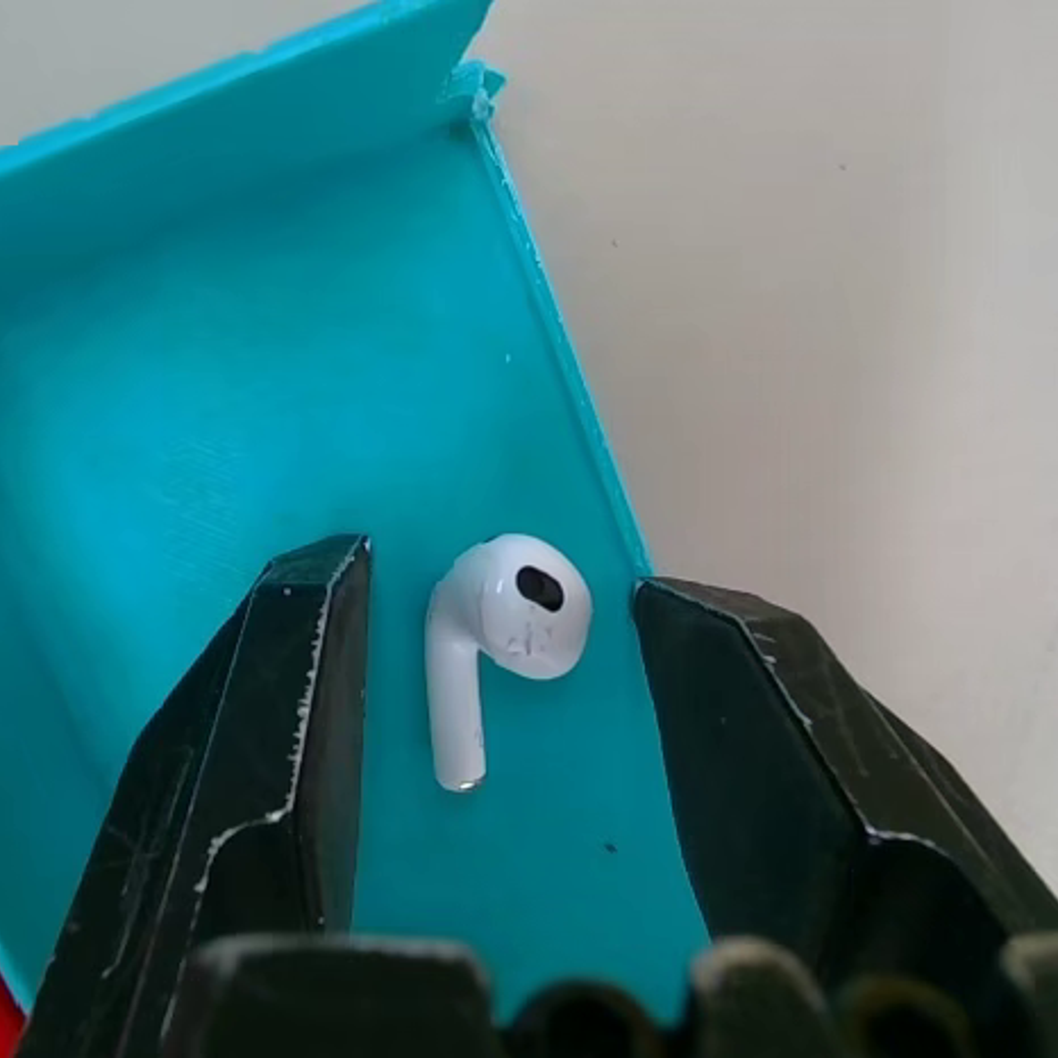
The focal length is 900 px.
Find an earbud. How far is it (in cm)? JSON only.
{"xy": [511, 600], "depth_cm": 10.3}
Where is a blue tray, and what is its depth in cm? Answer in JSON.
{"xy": [234, 318], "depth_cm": 11.0}
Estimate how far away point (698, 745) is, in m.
0.088
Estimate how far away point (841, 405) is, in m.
0.121
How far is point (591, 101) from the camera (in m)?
0.111
